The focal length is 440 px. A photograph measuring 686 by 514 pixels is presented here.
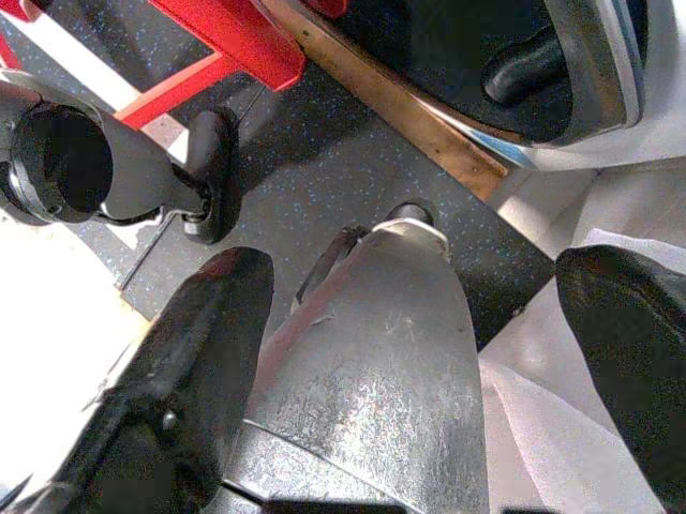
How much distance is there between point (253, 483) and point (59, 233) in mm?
763

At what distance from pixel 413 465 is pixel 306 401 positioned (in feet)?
0.092

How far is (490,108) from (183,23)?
31.7cm

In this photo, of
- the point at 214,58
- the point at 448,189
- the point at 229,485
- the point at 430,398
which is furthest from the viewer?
the point at 448,189

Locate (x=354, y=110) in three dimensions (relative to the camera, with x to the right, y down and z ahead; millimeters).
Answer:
(13, -197, 599)

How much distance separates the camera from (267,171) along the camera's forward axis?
625 mm

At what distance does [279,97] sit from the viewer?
609 millimetres

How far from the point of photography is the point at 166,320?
0.064 m

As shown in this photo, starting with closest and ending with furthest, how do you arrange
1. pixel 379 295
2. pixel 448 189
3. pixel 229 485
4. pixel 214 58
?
pixel 229 485, pixel 379 295, pixel 214 58, pixel 448 189

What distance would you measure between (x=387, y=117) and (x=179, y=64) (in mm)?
304

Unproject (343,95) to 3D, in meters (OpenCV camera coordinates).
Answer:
(-0.002, -0.218, 0.598)

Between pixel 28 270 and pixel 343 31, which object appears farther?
pixel 28 270

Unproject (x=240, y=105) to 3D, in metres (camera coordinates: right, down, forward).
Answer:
(-0.149, -0.211, 0.618)

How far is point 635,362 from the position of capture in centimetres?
7.6

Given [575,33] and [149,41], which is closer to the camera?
[575,33]

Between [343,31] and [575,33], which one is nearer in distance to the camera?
[575,33]

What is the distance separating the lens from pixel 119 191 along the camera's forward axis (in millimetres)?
390

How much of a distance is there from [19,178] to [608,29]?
1.040ft

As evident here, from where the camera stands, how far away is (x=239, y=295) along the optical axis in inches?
3.03

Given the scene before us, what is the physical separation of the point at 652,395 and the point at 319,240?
22.00 inches

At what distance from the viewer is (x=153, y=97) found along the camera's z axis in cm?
49.1

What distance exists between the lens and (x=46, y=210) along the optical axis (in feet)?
0.920

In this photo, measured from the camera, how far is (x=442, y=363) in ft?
0.422
